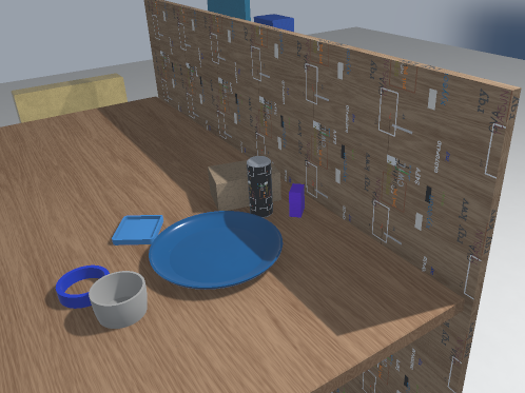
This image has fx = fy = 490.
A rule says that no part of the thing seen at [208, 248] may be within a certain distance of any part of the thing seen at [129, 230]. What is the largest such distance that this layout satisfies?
2.0 cm
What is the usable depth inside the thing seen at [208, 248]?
2.0 cm
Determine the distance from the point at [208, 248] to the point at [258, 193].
16.6 cm
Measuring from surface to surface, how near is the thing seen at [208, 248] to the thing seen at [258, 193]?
2.3 cm
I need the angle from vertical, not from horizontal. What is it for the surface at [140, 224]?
89°
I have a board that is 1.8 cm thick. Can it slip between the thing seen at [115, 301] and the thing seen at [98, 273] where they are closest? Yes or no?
no
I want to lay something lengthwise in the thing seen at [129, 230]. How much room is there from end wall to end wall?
8.9 cm
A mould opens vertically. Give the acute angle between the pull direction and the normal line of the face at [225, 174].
0°
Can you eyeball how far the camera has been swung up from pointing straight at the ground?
61°
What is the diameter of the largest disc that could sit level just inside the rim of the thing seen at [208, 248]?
25.4 cm
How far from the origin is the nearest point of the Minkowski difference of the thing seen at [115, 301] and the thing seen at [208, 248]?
3.9 cm
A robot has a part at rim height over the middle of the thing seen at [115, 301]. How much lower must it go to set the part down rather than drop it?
5.0 cm
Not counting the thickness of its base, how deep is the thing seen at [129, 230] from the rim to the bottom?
0.8 cm
